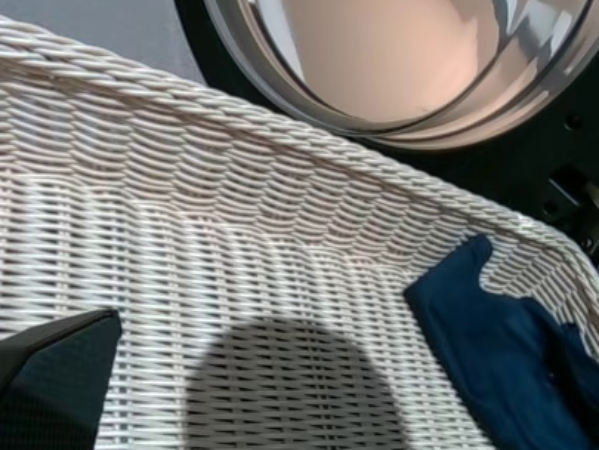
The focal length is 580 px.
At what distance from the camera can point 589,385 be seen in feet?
1.197

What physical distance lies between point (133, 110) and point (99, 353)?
189mm

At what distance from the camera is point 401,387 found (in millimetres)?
326

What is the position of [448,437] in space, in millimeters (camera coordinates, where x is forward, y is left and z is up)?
(324, -86, -121)

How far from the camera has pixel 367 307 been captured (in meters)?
0.348

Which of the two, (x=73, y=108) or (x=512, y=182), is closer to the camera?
(x=73, y=108)

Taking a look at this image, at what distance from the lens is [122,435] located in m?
0.226

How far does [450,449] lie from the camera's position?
319 millimetres

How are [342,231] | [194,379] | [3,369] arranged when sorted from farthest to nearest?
[342,231], [194,379], [3,369]

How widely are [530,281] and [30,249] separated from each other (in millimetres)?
346

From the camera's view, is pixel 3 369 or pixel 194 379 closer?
pixel 3 369

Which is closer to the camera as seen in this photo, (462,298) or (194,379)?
(194,379)

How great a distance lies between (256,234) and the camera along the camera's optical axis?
329mm

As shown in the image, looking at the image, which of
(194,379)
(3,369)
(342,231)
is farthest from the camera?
(342,231)

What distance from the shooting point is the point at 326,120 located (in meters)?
0.432

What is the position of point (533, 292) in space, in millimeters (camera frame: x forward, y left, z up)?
(438, -178, -51)

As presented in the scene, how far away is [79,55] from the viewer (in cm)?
24.7

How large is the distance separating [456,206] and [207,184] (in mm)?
158

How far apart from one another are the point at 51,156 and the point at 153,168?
0.047 metres

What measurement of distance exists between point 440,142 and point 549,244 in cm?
10.8

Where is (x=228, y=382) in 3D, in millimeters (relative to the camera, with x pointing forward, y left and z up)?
(266, 32, -73)

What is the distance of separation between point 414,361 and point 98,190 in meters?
0.203

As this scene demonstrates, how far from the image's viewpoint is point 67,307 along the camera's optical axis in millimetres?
244
